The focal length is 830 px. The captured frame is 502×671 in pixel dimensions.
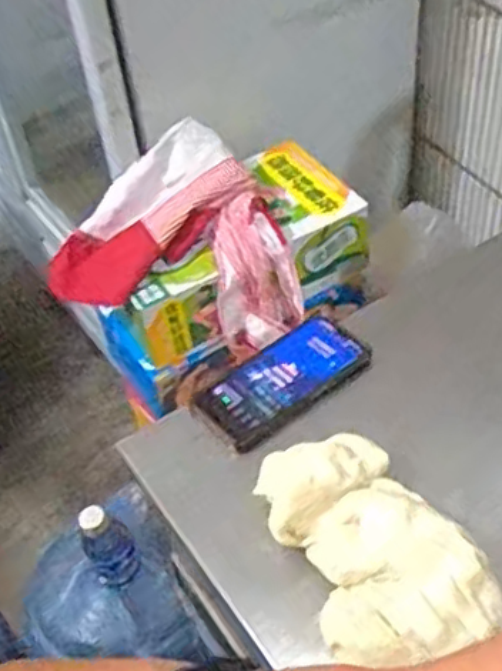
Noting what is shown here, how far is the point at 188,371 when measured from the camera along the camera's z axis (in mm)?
1149

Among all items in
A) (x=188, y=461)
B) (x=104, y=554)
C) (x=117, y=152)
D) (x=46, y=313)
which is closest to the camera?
(x=188, y=461)

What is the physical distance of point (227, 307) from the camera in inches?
43.69

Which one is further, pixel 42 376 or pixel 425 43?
pixel 42 376

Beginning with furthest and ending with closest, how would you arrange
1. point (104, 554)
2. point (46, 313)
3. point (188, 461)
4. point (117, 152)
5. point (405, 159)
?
point (46, 313), point (405, 159), point (117, 152), point (104, 554), point (188, 461)

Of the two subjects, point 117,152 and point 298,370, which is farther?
point 117,152

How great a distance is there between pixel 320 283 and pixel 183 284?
212 mm

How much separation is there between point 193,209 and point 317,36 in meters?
0.438

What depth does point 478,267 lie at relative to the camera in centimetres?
86.5

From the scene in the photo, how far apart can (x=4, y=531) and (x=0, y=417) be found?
0.401 m

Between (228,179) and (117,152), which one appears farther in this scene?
(117,152)

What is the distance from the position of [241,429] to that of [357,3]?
2.863 feet

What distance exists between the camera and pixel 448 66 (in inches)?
54.48

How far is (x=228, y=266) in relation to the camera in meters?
1.109

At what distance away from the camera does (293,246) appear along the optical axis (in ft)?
3.721

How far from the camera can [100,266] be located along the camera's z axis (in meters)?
1.139

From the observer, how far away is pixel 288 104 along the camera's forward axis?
1424mm

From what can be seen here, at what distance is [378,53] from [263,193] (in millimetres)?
403

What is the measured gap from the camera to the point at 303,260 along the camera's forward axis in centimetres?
116.0

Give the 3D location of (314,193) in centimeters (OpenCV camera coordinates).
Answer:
(9.2, -20.4, 121.6)

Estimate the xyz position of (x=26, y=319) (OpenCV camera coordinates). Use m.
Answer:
(-0.505, -0.035, 1.907)

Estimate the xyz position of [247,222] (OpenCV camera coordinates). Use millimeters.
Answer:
(-4, -150, 1122)

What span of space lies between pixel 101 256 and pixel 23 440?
37.66 inches
